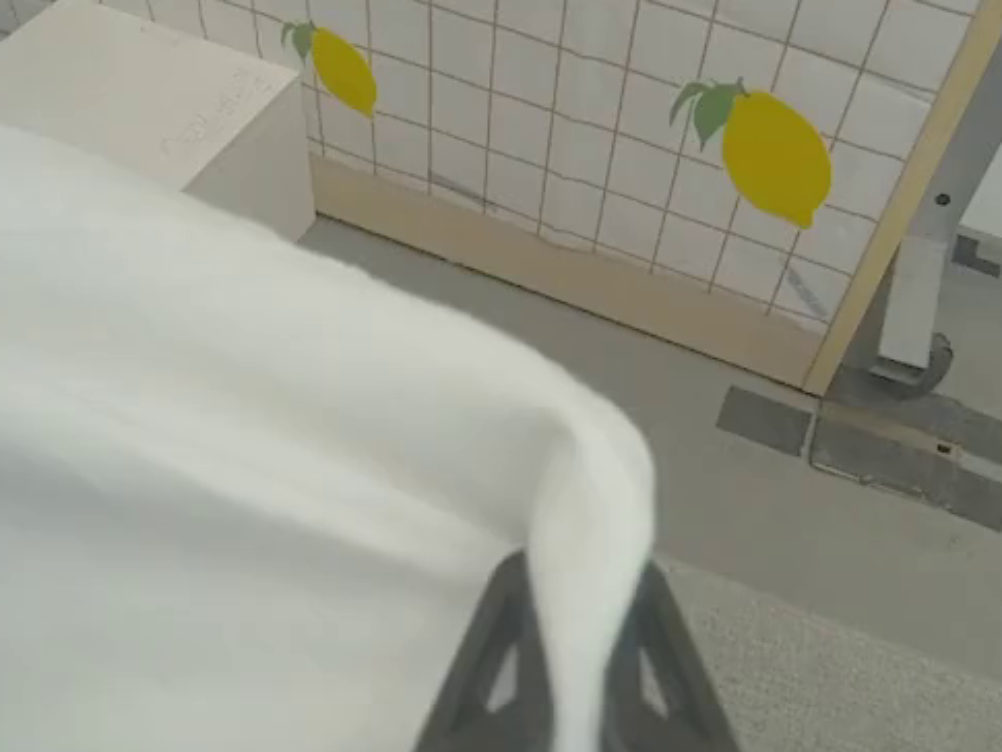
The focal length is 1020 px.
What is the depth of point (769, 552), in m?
0.747
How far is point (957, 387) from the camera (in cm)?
85.5
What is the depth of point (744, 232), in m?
0.746
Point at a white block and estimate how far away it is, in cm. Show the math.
Pixel: (129, 89)
Opposite edges: (0, 43), (307, 160)
Apparent size = √((307 − 0)² + (160 − 43)²) = 329 px
Physical size ≈ 25.1 cm
Distance from the camera = focal length × physical size / apparent size = 1020 × 25.1 / 329 = 77.8 cm
